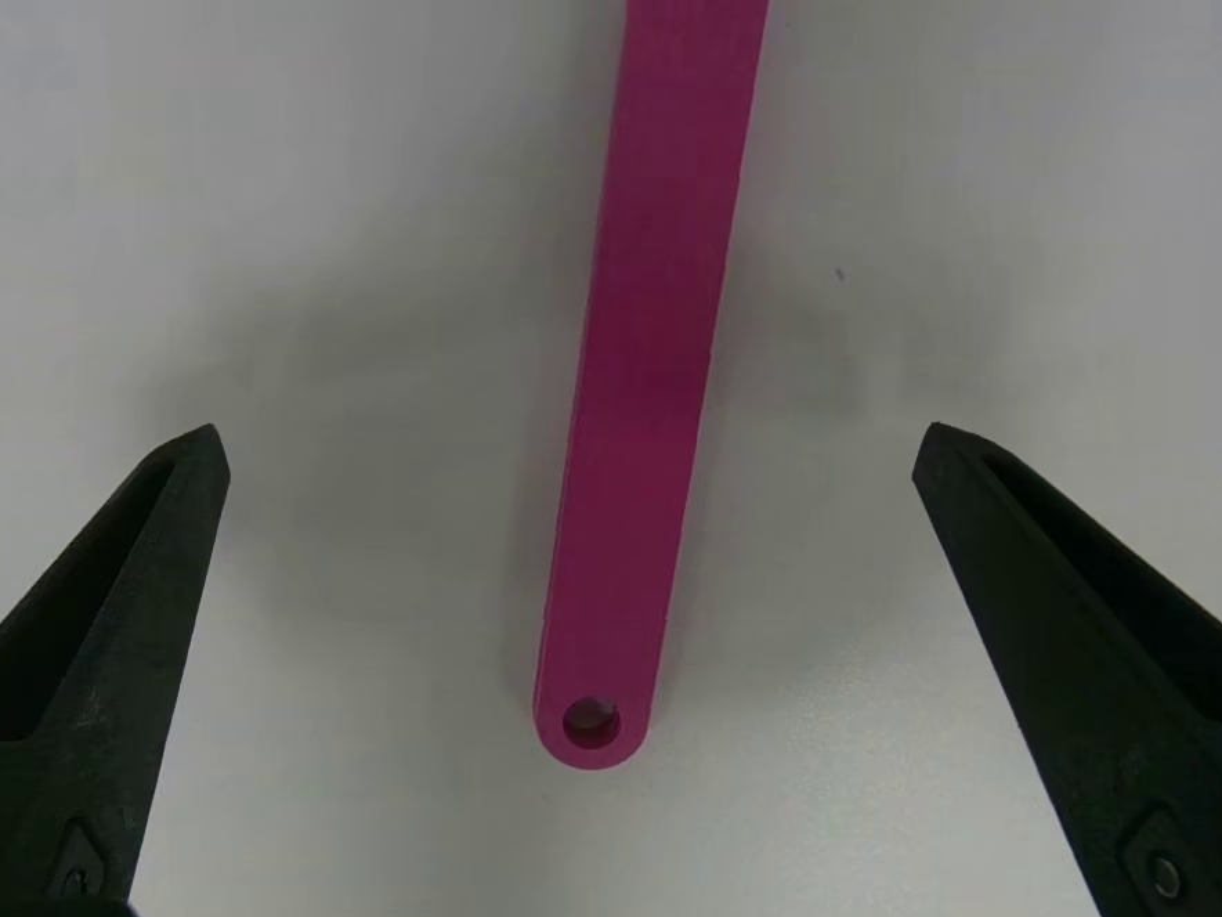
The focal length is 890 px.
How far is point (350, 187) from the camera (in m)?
0.133
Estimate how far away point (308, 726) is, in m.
0.152
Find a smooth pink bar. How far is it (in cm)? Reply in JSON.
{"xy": [689, 64], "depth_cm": 11.7}
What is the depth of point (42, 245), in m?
0.136
